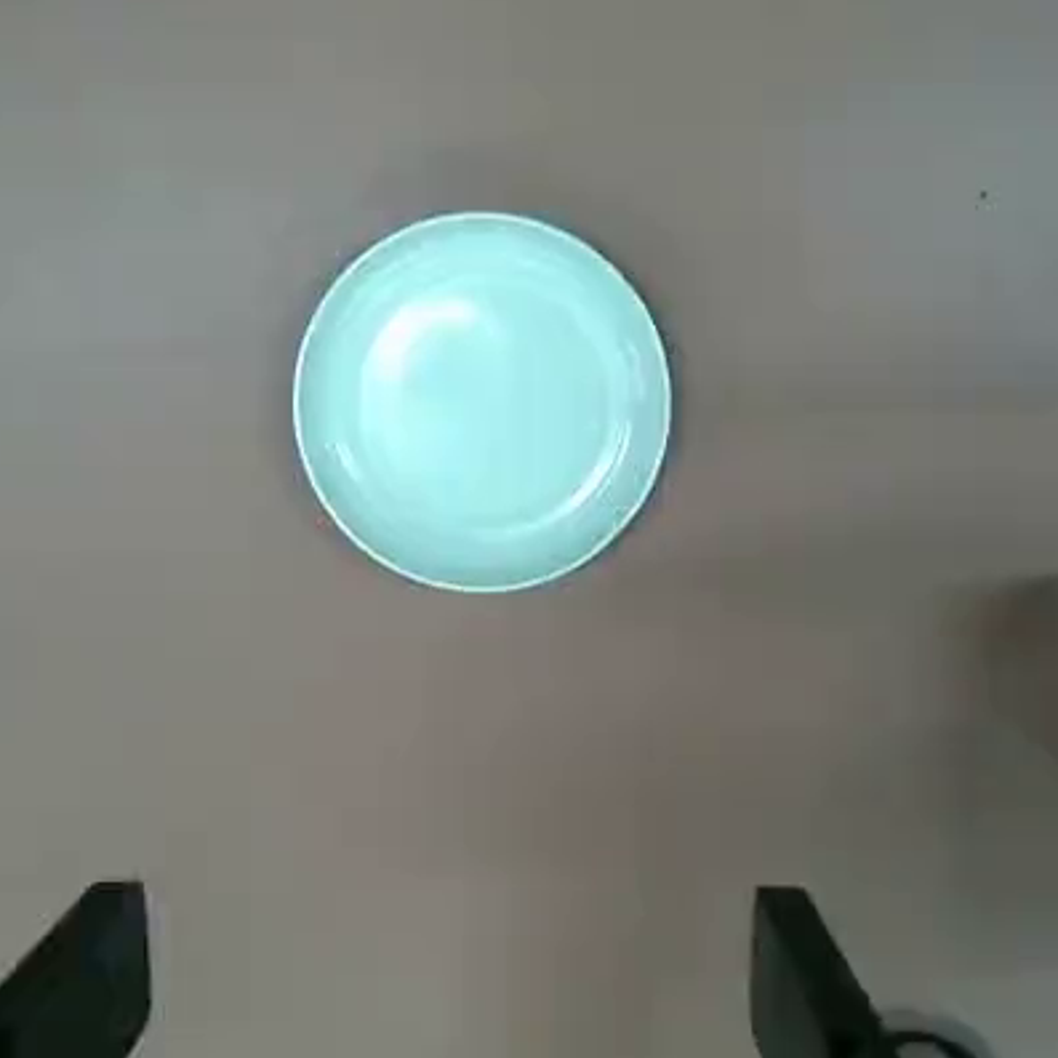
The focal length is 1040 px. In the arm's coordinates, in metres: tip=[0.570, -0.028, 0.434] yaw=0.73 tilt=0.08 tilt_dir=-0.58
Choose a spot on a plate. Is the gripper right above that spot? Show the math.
Plate: at (481, 379)
Where the gripper would land: (492, 502)
Gap right in the picture ≈ -0.005 m
Gap up in the picture ≈ 0.066 m
Picture right, in the arm's axes = (cos(yaw), sin(yaw)) = (cos(0.73), sin(0.73)) = (0.745, 0.667)
Picture up, in the arm's axes = (-sin(yaw), cos(yaw)) = (-0.667, 0.745)
Move = gap right × picture right + gap up × picture up = -0.005 × (0.745, 0.667) + 0.066 × (-0.667, 0.745) = (-0.048, 0.046) m
New position = tip + move = (0.570, -0.028) + (-0.048, 0.046) = (0.522, 0.018) m
Distance to move = √((-0.048)² + 0.046²) = 0.066 m
Lined up (within 0.02 m)? 0.066 ≥ 0.02, so no
